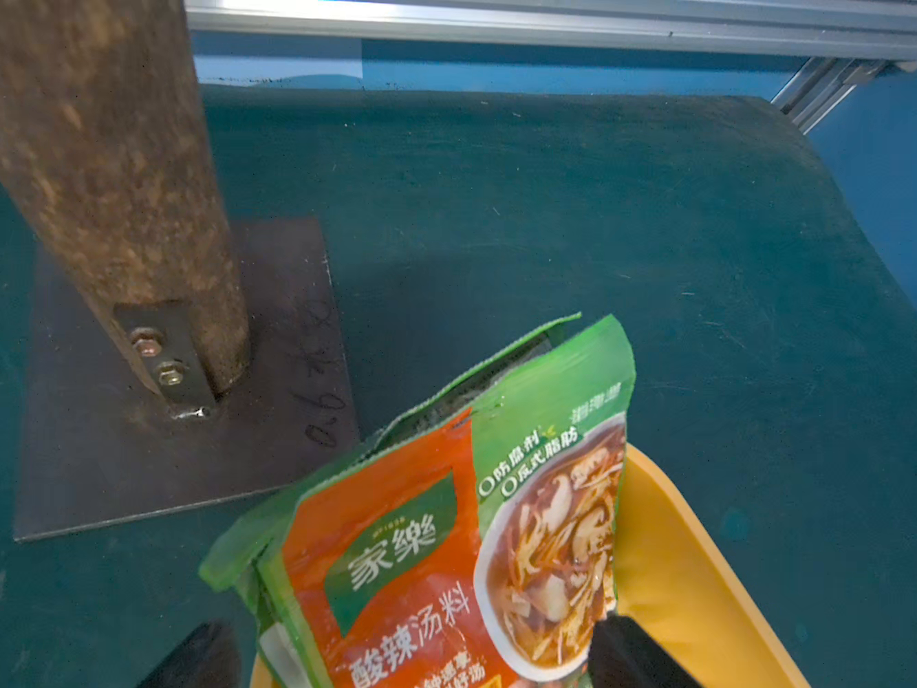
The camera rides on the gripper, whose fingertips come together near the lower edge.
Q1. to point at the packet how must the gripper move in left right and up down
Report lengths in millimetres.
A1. Right: 23 mm and up: 2 mm.

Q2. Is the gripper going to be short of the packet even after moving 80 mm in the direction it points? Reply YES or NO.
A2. NO.

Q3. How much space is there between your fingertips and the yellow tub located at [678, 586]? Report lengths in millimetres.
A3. ~141 mm.

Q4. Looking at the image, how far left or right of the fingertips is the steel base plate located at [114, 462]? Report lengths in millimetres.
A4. Left: 131 mm.

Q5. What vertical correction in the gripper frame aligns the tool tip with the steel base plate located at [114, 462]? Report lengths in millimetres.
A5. Down: 31 mm.

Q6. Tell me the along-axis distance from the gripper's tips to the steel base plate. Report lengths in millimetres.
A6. ~106 mm.

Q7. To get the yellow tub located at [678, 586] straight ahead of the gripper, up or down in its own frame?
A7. Down.

